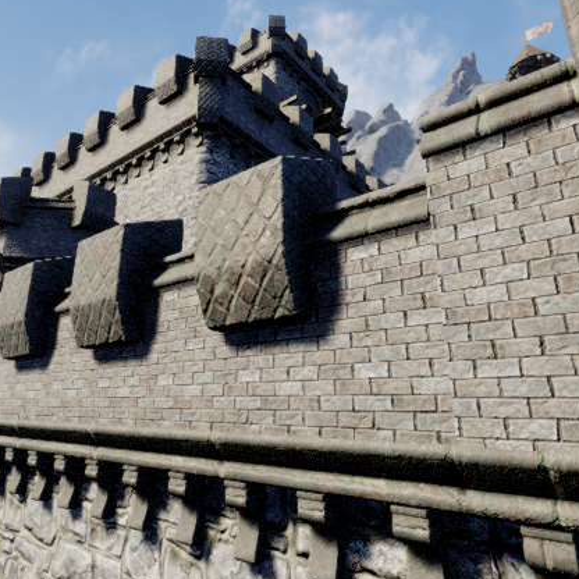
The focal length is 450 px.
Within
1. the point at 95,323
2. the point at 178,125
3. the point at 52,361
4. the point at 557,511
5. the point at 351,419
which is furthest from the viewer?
the point at 178,125

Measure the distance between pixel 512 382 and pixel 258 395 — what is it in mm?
2541

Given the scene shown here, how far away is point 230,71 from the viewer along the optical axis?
61.3 feet

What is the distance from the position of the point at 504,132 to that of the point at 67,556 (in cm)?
863

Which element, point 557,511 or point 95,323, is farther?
point 95,323

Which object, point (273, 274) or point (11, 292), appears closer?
point (273, 274)

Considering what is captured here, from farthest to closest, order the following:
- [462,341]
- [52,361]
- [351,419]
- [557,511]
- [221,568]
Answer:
1. [52,361]
2. [221,568]
3. [351,419]
4. [462,341]
5. [557,511]

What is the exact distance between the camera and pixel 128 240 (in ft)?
21.7

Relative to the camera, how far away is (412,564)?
13.7 feet

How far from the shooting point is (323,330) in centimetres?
477

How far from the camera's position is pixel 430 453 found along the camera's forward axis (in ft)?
12.7

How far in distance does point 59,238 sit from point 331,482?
16.2 meters

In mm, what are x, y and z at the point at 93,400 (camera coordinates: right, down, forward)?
(-3149, 1766, 6899)

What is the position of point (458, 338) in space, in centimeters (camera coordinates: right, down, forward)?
(140, 41, 397)

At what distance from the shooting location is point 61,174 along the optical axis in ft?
79.0

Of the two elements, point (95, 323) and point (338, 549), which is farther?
point (95, 323)

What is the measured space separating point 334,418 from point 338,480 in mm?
577

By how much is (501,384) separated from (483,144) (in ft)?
6.95

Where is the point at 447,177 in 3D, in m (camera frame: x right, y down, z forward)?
(1.45, -1.06, 4.33)

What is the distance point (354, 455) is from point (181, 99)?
59.0 ft

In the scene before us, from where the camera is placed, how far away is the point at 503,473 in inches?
142

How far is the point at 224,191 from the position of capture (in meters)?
5.38

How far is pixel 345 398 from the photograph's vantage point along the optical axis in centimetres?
446
